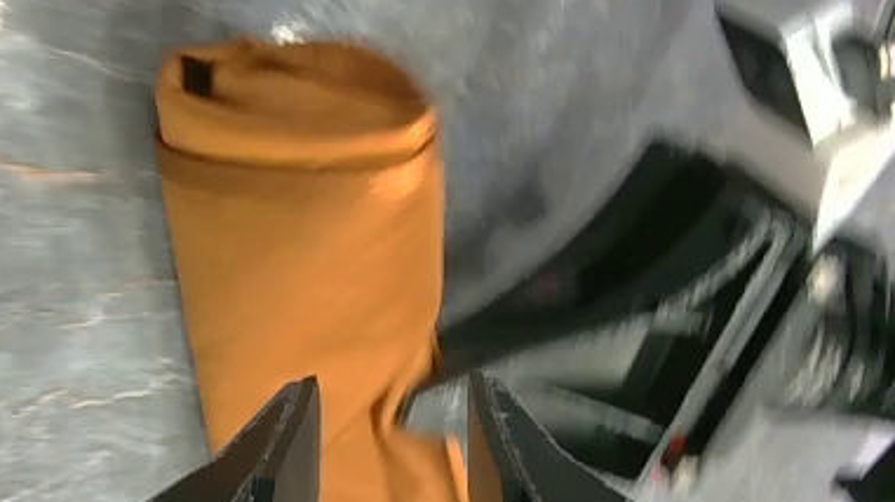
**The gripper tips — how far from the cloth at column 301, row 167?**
Approx. 8.8 centimetres.

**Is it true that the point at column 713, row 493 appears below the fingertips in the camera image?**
Yes.

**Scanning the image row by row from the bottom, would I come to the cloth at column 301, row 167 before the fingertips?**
No.

